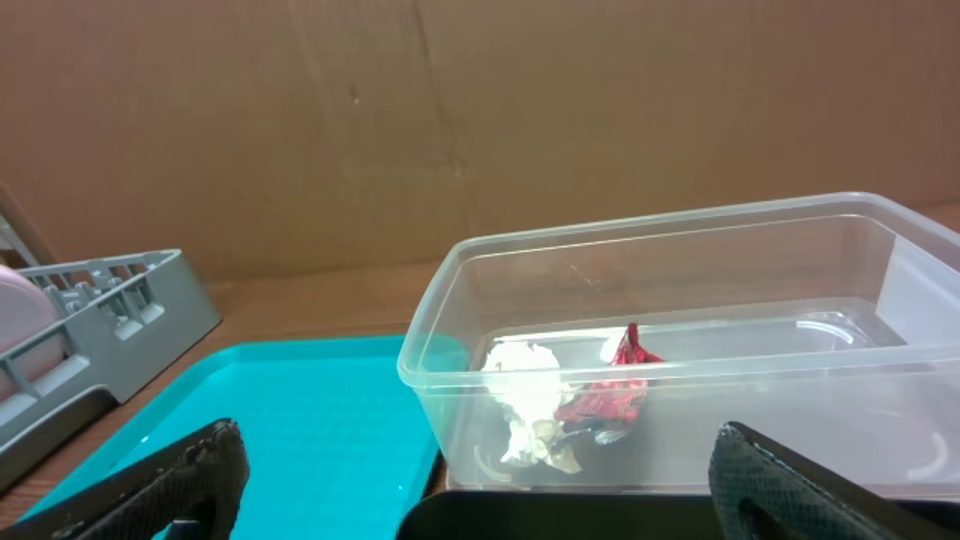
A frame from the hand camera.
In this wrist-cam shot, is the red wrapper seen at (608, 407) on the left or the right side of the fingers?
right
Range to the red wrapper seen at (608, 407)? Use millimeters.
approximately 254 millimeters
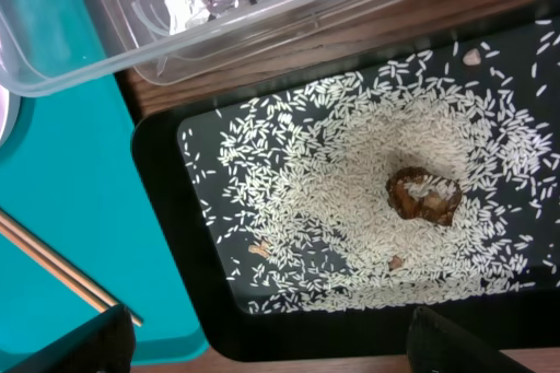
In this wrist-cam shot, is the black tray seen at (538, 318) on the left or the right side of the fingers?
right
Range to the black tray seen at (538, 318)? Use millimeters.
approximately 225 millimeters
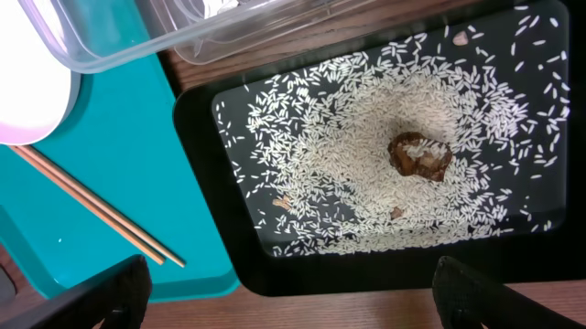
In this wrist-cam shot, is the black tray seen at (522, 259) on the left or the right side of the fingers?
right
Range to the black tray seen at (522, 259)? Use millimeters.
approximately 223 millimeters
